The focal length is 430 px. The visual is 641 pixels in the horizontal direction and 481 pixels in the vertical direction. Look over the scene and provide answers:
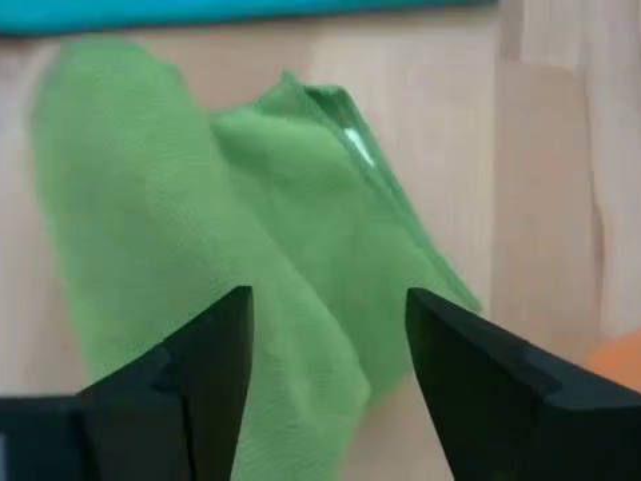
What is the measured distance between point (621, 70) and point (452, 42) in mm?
81

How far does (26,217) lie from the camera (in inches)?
6.73

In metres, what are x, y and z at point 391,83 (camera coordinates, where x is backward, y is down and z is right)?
(-0.201, -0.072, 0.032)

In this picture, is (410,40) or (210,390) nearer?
(210,390)

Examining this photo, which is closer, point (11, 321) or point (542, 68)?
point (11, 321)

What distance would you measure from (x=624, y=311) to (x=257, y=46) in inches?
7.63

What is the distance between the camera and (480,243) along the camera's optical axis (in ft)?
0.591

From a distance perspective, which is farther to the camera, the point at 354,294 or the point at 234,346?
the point at 354,294

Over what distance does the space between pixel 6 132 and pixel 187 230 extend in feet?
0.333

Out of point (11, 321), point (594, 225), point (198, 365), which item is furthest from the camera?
point (594, 225)

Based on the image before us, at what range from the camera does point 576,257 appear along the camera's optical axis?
0.597 feet

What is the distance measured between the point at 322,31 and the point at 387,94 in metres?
0.046

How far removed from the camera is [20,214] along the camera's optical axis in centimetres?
17.1

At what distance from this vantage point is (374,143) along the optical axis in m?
0.191

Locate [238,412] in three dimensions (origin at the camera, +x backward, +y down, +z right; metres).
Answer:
(-0.086, 0.034, -0.017)

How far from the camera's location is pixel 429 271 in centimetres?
17.3

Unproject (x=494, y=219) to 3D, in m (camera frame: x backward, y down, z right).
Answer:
(-0.184, -0.009, 0.072)

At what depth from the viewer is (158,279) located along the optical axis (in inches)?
6.25

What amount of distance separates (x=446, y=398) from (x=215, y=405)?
0.051 meters

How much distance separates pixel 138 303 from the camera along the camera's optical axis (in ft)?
0.519

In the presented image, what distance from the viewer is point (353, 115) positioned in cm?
19.4

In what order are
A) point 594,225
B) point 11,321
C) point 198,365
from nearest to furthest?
1. point 198,365
2. point 11,321
3. point 594,225
